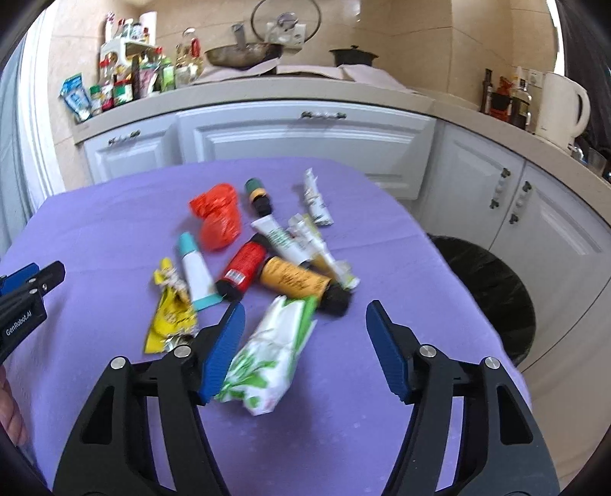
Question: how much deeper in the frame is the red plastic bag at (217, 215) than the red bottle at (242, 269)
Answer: 38 mm behind.

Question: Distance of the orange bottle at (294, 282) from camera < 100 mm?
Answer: nope

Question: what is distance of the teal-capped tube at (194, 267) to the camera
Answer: 186 mm.

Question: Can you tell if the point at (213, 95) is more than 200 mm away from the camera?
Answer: yep

